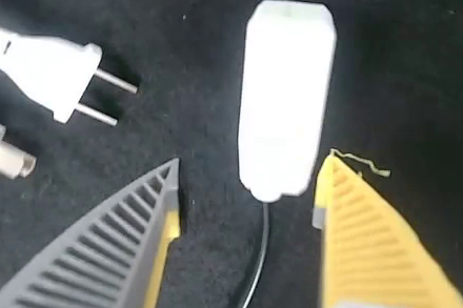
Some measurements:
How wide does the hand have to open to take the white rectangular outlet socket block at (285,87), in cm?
About 2.2 centimeters
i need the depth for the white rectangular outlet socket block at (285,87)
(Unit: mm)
About 124 millimeters
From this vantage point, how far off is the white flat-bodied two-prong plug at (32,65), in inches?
About 5.3 inches
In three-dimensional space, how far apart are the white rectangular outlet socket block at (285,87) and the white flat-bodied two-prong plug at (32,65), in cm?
About 7.1 centimeters
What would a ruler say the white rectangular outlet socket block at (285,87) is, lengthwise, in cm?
About 5.6 centimeters
